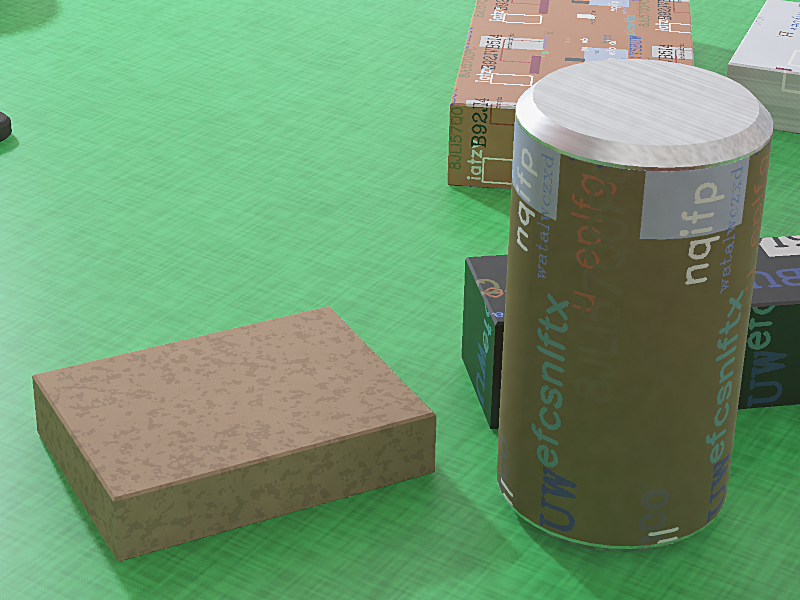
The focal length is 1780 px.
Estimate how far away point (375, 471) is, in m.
0.511
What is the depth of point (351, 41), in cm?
83.5
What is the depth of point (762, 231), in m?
0.667
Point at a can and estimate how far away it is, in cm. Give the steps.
Pixel: (628, 299)
Endpoints: (621, 551), (647, 60)
Apparent span = √((647 - 621)² + (551 - 60)²) = 492 px
True span ≈ 13.3 cm
Distance = focal length · true span / apparent span = 1780 · 13.3 / 492 = 48.1 cm
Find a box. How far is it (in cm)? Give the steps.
Pixel: (230, 429)
Endpoints: (63, 472), (398, 377)
Apparent span = √((398 - 63)² + (472 - 377)²) = 348 px
True span ≈ 10.1 cm
Distance = focal length · true span / apparent span = 1780 · 10.1 / 348 = 51.7 cm
